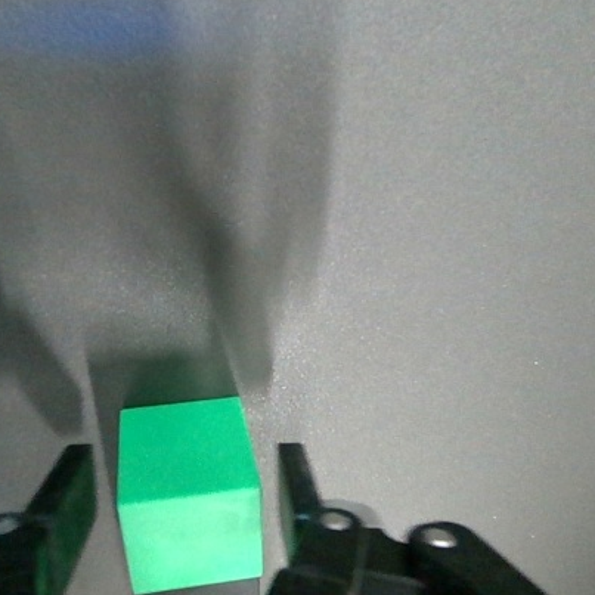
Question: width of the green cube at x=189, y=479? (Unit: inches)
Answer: About 1.3 in

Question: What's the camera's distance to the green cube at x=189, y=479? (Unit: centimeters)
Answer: About 13.1 cm

